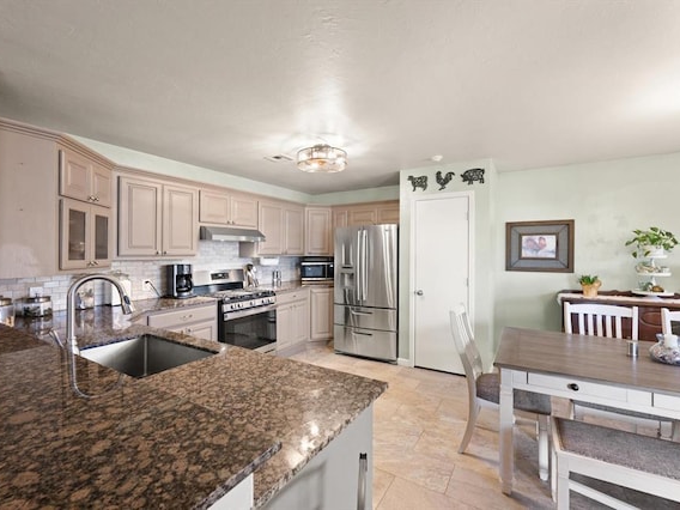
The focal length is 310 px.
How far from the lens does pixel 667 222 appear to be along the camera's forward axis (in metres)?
3.11

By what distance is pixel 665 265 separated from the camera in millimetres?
3086

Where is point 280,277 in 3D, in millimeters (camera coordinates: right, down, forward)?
(-909, 341, 4872)

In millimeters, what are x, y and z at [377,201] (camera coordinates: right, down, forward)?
(548, -765, 4466)

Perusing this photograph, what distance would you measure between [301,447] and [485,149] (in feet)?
10.1

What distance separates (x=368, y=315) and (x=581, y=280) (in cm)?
240

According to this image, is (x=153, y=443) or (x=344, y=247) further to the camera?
(x=344, y=247)

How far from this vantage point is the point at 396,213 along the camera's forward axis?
170 inches

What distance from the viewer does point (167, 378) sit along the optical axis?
1.21 meters

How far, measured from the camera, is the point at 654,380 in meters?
1.49

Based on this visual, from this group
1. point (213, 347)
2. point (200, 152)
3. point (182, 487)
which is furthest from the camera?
point (200, 152)

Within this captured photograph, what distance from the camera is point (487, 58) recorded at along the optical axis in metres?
1.59

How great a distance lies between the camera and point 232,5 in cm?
129

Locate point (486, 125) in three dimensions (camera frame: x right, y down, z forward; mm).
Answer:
(1160, -1025, 2432)

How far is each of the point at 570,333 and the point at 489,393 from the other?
34.3 inches

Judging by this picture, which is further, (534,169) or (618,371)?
(534,169)

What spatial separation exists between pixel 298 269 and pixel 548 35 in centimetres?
434

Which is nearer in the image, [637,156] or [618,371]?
[618,371]

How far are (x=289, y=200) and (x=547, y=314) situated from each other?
364 cm

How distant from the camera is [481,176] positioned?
133 inches

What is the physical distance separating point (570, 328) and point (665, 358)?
775 mm

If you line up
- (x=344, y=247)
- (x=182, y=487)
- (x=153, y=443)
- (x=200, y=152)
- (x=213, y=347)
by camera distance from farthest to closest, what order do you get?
(x=344, y=247)
(x=200, y=152)
(x=213, y=347)
(x=153, y=443)
(x=182, y=487)

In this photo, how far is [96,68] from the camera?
1.73 metres
